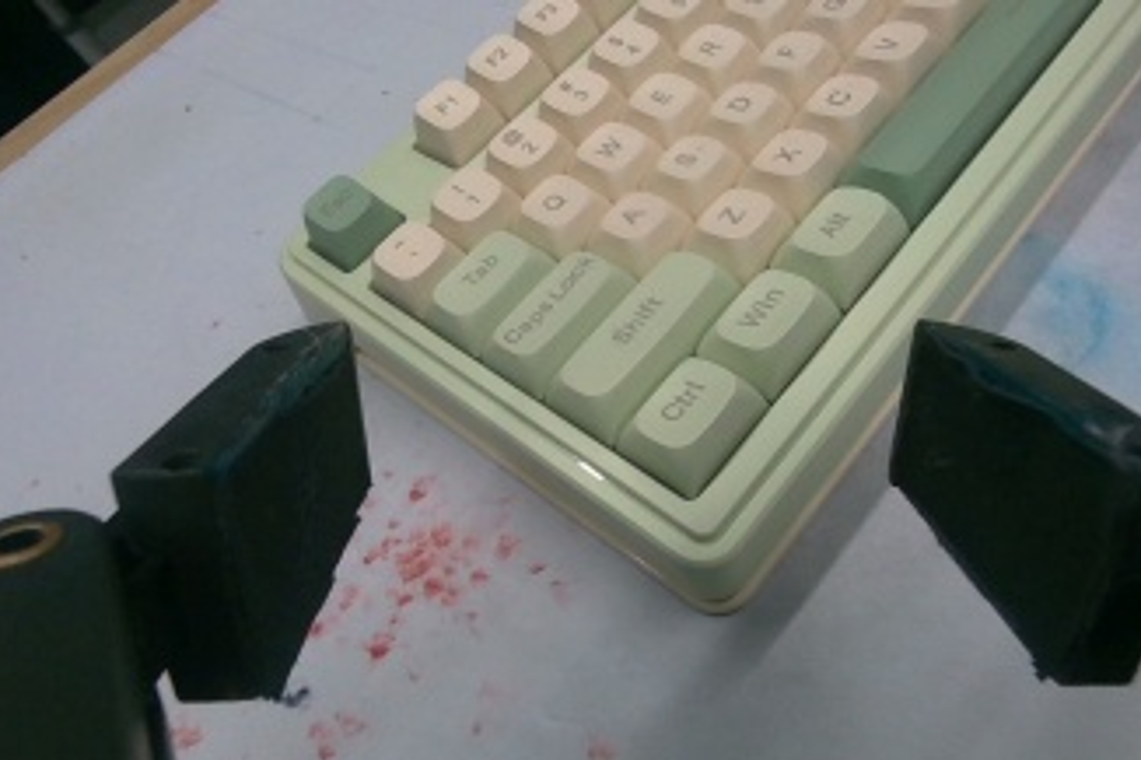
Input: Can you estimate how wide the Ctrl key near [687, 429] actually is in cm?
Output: 2.2 centimeters
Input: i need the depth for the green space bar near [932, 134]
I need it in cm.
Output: 15.0 centimeters
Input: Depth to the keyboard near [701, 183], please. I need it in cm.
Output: 15.9 centimeters
